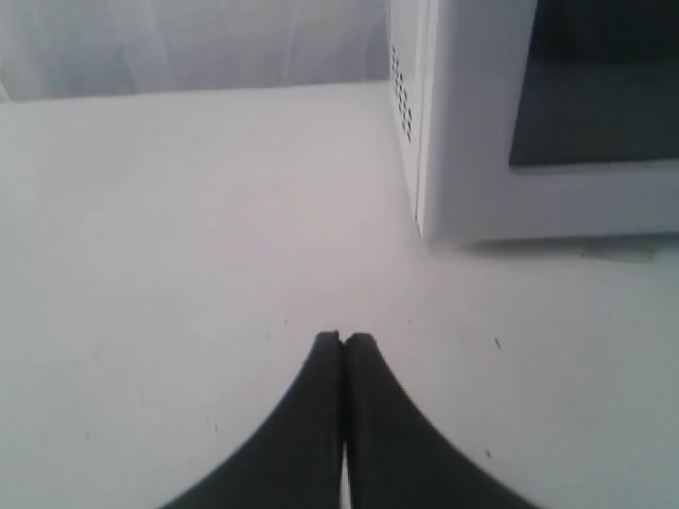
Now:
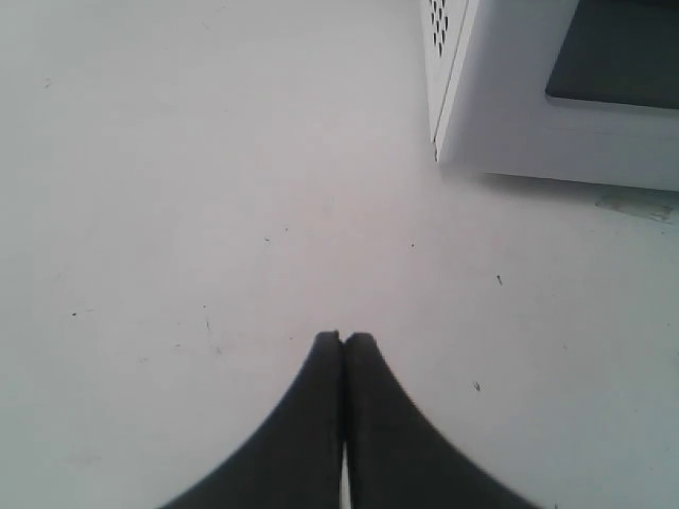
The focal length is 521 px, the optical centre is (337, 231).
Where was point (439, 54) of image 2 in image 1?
[409, 140]
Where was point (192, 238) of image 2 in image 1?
[196, 343]
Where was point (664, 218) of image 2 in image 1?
[651, 260]
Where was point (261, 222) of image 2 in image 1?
[261, 318]
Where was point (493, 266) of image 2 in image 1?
[489, 332]
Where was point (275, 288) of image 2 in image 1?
[279, 383]
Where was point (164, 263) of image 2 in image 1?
[171, 372]
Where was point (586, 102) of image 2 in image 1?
[547, 166]
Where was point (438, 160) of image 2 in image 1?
[422, 236]
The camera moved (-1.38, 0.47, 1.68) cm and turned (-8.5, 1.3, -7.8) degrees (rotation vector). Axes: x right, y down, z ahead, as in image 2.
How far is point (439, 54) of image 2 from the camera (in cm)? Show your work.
Same point in image 1: (409, 140)
Lens distortion: small
Corrected for the turn = (409, 140) rotated by (8.5, -1.3, 7.8) degrees = (417, 69)
Parallax in x = 417 - 439 = -22 px
Pixels from centre = 417 - 337 = 80 px
Depth = (focal length * move right - pixels from centre * move ahead) / parallax = (521 * (-1.38) - 80 * 1.68) / (-22) = (-718.98 - 134.4) / (-22) = -853.38 / (-22) = 38.8 cm
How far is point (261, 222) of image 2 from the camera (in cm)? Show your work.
Same point in image 1: (261, 318)
Lens distortion: small
Corrected for the turn = (261, 318) rotated by (8.5, -1.3, 7.8) degrees = (244, 229)
Parallax in x = 244 - 261 = -17 px
Pixels from centre = 244 - 337 = -93 px
Depth = (focal length * move right - pixels from centre * move ahead) / parallax = (521 * (-1.38) - (-93) * 1.68) / (-17) = (-718.98 - (-156.24)) / (-17) = -562.74 / (-17) = 33.1 cm
